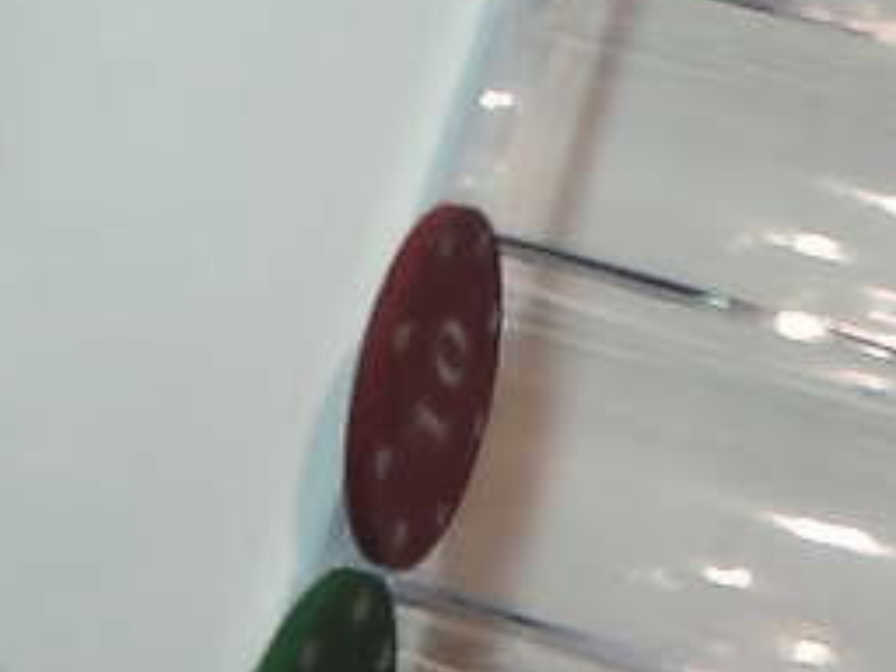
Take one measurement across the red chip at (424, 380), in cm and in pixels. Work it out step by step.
Physical size ≈ 3.6 cm
Edge pixels: (388, 564), (459, 207)
Apparent size = √((459 − 388)² + (564 − 207)²) = 364 px
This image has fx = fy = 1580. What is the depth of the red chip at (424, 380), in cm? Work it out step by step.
Distance from the camera = focal length × physical size ÷ apparent size = 1580 × 3.6 ÷ 364 = 15.6 cm
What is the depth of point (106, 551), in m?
0.179
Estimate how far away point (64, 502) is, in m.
0.182
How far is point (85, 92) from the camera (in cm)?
20.5
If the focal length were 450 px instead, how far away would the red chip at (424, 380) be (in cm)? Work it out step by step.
Distance from the camera = focal length × physical size ÷ apparent size = 450 × 3.6 ÷ 364 = 4.5 cm
